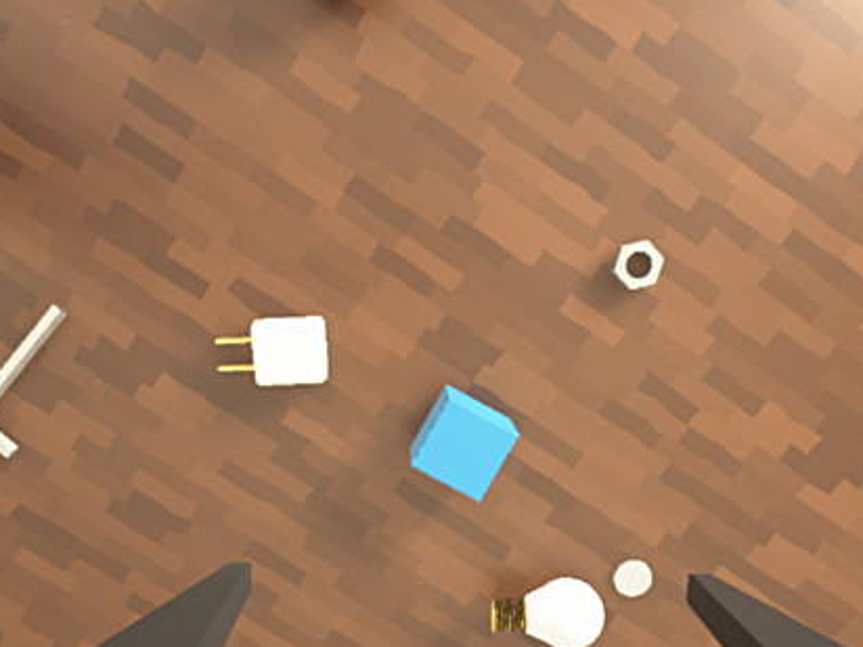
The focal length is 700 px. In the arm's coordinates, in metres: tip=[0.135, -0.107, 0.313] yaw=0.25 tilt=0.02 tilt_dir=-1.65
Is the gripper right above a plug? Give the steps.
Plug: at (285, 350)
Where the gripper would land: (437, 380)
Error right in the picture ≈ -0.070 m
Error up in the picture ≈ 0.015 m
Picture right, in the arm's axes = (cos(yaw), sin(yaw)) = (cos(0.25), sin(0.25)) = (0.969, 0.247)
Picture up, in the arm's axes = (-sin(yaw), cos(yaw)) = (-0.247, 0.969)
Move = error right × picture right + error up × picture up = -0.070 × (0.969, 0.247) + 0.015 × (-0.247, 0.969) = (-0.072, -0.003) m
Target = tip + move = (0.135, -0.107) + (-0.072, -0.003) = (0.063, -0.110) m
Distance to move = √((-0.072)² + (-0.003)²) = 0.072 m
Lined up (within 0.02 m)? 0.072 ≥ 0.02, so no
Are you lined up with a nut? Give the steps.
Nut: at (650, 264)
Where the gripper would land: (437, 380)
Error right in the picture ≈ 0.094 m
Error up in the picture ≈ 0.057 m
Picture right, in the arm's axes = (cos(yaw), sin(yaw)) = (cos(0.25), sin(0.25)) = (0.969, 0.247)
Picture up, in the arm's axes = (-sin(yaw), cos(yaw)) = (-0.247, 0.969)
Move = error right × picture right + error up × picture up = 0.094 × (0.969, 0.247) + 0.057 × (-0.247, 0.969) = (0.077, 0.078) m
Target = tip + move = (0.135, -0.107) + (0.077, 0.078) = (0.212, -0.029) m
Distance to move = √(0.077² + 0.078²) = 0.110 m
Lined up (within 0.02 m)? 0.110 ≥ 0.02, so no
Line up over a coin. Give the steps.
Coin: at (633, 578)
Where the gripper would land: (437, 380)
Error right in the picture ≈ 0.102 m
Error up in the picture ≈ -0.097 m
Picture right, in the arm's axes = (cos(yaw), sin(yaw)) = (cos(0.25), sin(0.25)) = (0.969, 0.247)
Picture up, in the arm's axes = (-sin(yaw), cos(yaw)) = (-0.247, 0.969)
Move = error right × picture right + error up × picture up = 0.102 × (0.969, 0.247) + (-0.097) × (-0.247, 0.969) = (0.123, -0.069) m
Target = tip + move = (0.135, -0.107) + (0.123, -0.069) = (0.258, -0.176) m
Distance to move = √(0.123² + (-0.069)²) = 0.141 m
Lined up to begin with (within 0.02 m)? 0.141 ≥ 0.02, so no
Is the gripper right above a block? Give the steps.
Block: at (463, 442)
Where the gripper would land: (437, 380)
Error right in the picture ≈ 0.011 m
Error up in the picture ≈ -0.021 m
Picture right, in the arm's axes = (cos(yaw), sin(yaw)) = (cos(0.25), sin(0.25)) = (0.969, 0.247)
Picture up, in the arm's axes = (-sin(yaw), cos(yaw)) = (-0.247, 0.969)
Move = error right × picture right + error up × picture up = 0.011 × (0.969, 0.247) + (-0.021) × (-0.247, 0.969) = (0.016, -0.018) m
Target = tip + move = (0.135, -0.107) + (0.016, -0.018) = (0.151, -0.125) m
Distance to move = √(0.016² + (-0.018)²) = 0.024 m
Lined up (within 0.02 m)? 0.024 ≥ 0.02, so no
